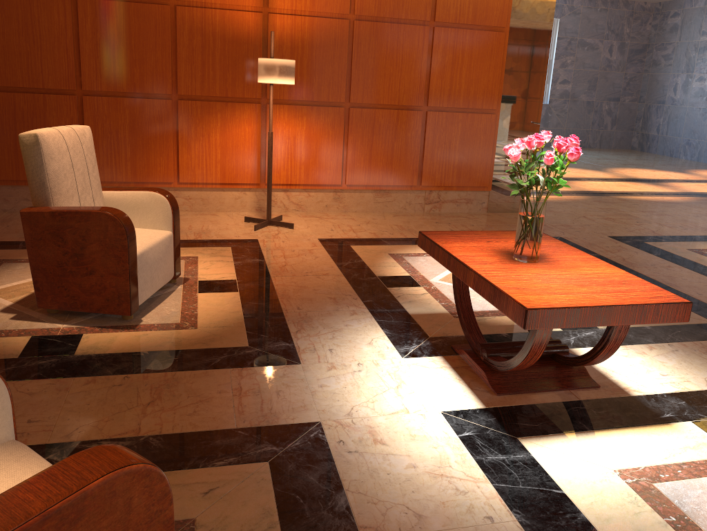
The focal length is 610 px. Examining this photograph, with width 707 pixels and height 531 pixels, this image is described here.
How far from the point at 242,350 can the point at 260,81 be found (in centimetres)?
266

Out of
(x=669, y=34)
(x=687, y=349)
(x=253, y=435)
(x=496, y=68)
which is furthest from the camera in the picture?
(x=669, y=34)

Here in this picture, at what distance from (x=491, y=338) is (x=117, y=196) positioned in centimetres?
234

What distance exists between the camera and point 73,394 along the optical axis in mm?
2500

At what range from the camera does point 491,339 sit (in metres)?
3.27

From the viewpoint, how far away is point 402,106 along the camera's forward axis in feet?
19.9

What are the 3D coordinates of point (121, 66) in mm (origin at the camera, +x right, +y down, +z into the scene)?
(-2026, -1528, 5351)

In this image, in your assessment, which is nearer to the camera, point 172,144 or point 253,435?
point 253,435

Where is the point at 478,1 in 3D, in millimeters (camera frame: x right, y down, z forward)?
(1212, -2323, 5949)

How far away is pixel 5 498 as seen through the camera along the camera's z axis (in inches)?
40.3

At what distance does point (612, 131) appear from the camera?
596 inches

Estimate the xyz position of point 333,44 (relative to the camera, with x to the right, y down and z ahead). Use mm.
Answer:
(-191, -1837, 5730)

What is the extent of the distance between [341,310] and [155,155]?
116 inches

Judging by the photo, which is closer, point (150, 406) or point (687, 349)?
point (150, 406)

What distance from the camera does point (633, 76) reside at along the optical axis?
1489 cm

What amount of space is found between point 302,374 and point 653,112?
14.4 metres

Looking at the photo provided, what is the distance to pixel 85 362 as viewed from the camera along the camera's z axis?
277 centimetres

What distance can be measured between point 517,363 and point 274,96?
3.93 m

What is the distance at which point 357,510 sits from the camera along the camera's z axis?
1.92 m

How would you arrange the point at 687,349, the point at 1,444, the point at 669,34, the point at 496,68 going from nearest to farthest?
the point at 1,444
the point at 687,349
the point at 496,68
the point at 669,34

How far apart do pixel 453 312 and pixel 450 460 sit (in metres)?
1.50

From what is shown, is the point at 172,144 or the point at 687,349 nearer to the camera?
the point at 687,349

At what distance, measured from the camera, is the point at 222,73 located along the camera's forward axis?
18.3ft
